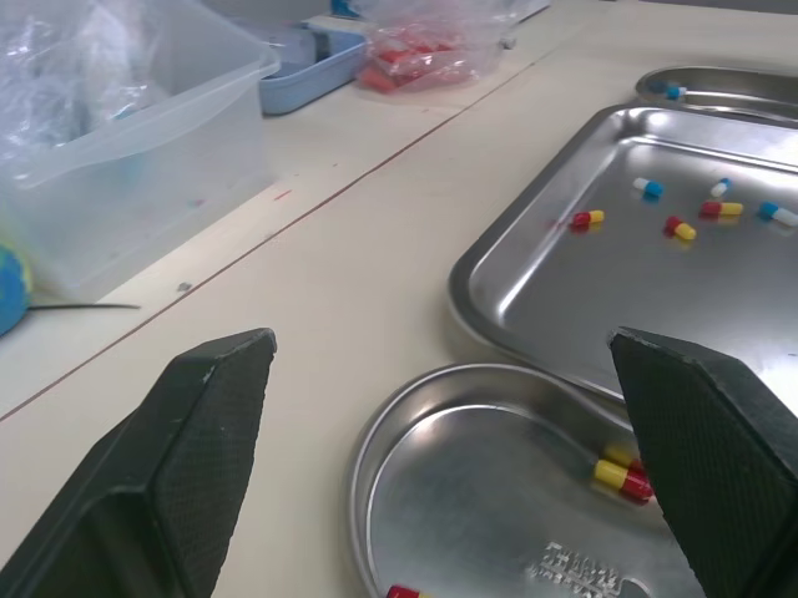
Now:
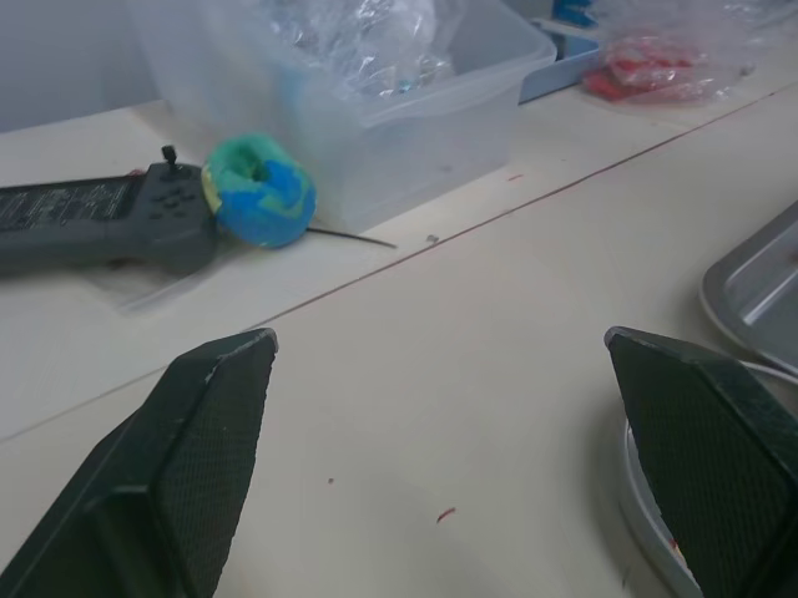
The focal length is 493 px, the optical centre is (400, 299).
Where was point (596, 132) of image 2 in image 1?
[369, 129]
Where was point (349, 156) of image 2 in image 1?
[41, 220]
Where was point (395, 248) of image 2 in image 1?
[139, 309]
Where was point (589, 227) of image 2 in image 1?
[355, 236]
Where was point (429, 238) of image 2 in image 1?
[181, 287]
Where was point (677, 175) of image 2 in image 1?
[446, 160]
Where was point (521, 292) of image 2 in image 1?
[279, 329]
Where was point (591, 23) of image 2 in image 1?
[358, 16]
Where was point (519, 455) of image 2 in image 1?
[261, 535]
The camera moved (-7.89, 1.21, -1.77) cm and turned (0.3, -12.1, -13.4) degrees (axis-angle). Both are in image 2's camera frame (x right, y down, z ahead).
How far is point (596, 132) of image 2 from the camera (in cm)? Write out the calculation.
Same point in image 1: (369, 129)
Lens distortion: small
Without the rotation = (369, 129) rotated by (-0.3, 12.1, 13.4) degrees = (514, 139)
Shift in x = 514 − 596 = -82 px
Pixels from centre = 514 − 400 = 114 px
Depth = (focal length × move right − pixels from centre × move ahead) / shift = (493 × (-7.89) − 114 × (-1.77)) / (-82) = (-3889.77 − (-201.78)) / (-82) = -3687.99 / (-82) = 45.0 cm
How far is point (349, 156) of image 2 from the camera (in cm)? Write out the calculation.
Same point in image 1: (41, 220)
Lens distortion: small
Without the rotation = (41, 220) rotated by (-0.3, 12.1, 13.4) degrees = (204, 171)
Shift in x = 204 − 349 = -145 px
Pixels from centre = 204 − 400 = -196 px
Depth = (focal length × move right − pixels from centre × move ahead) / shift = (493 × (-7.89) − (-196) × (-1.77)) / (-145) = (-3889.77 − 346.92) / (-145) = -4236.69 / (-145) = 29.2 cm
